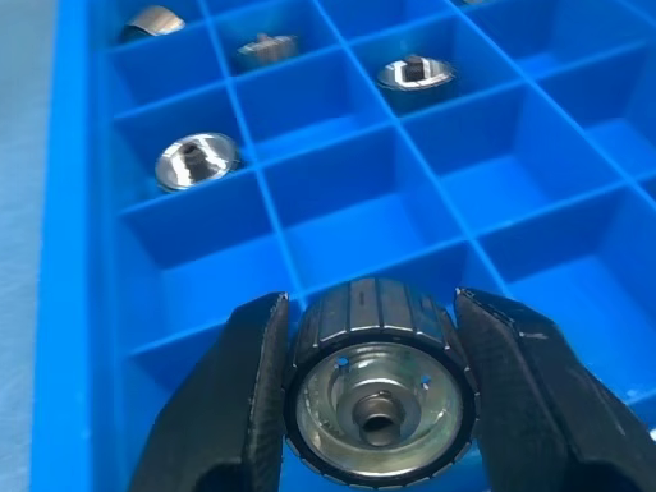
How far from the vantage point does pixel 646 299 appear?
0.497ft

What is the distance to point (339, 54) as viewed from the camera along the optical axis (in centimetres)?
21.6

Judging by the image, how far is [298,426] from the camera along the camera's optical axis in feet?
0.299

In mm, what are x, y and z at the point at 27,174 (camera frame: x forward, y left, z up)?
(256, 156, 37)

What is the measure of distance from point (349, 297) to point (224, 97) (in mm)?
145

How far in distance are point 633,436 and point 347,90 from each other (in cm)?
19.3

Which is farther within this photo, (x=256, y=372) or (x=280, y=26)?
(x=280, y=26)

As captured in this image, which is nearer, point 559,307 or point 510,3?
point 559,307

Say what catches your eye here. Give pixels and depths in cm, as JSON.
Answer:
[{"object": "ribbed metal roller", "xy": [381, 396], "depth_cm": 8.6}]

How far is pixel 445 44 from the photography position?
22.4cm

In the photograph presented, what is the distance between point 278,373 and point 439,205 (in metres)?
0.092

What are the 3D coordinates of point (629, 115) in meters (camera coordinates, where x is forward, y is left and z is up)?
(0.206, -0.123, 0.053)

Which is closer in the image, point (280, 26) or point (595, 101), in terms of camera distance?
point (595, 101)

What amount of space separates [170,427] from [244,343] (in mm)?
20

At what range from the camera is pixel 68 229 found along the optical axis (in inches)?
5.75

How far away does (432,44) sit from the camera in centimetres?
22.3

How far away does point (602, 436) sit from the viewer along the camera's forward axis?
61 mm

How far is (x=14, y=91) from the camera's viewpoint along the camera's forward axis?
1.026ft
